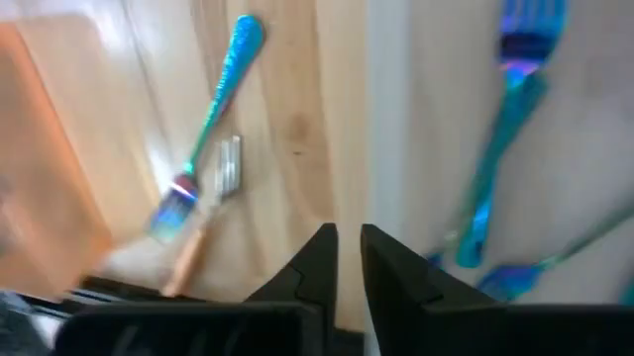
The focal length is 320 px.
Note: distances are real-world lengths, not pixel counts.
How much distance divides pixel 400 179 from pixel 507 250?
82 mm

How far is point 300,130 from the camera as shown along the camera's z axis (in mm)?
219

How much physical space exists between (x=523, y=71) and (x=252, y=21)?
0.16 m

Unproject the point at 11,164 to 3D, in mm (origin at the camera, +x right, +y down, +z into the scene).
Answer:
(-257, -14, 265)

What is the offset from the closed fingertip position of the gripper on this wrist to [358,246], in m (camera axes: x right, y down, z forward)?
(0.019, 0.031, 0.133)

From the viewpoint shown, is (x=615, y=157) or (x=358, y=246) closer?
(x=615, y=157)

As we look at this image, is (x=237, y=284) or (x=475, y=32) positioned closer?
(x=475, y=32)

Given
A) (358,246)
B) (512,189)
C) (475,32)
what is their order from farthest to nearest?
(358,246) → (512,189) → (475,32)

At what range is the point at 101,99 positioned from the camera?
0.27m

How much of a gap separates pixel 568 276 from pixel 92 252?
0.41 m

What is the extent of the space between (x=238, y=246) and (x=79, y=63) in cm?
20.0

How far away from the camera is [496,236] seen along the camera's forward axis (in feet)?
0.67

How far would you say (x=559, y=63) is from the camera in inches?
6.14

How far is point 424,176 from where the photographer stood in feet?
0.67

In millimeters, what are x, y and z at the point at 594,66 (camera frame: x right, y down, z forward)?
(132, -55, 152)

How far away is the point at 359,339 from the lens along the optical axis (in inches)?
10.80

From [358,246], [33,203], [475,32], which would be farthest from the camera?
[33,203]

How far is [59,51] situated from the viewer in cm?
26.3

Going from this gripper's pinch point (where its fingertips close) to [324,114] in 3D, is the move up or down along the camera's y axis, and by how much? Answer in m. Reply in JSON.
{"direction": "up", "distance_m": 0.063}

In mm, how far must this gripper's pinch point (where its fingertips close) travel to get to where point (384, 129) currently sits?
108

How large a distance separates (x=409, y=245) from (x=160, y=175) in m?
0.22

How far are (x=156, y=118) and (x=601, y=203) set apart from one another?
12.04 inches

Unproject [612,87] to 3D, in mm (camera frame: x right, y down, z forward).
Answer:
(141, -45, 153)

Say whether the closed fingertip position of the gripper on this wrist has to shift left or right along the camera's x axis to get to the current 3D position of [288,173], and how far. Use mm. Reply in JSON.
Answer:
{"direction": "left", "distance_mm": 33}

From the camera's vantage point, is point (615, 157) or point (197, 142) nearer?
point (615, 157)

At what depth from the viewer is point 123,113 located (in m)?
0.27

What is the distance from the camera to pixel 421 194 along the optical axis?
0.21m
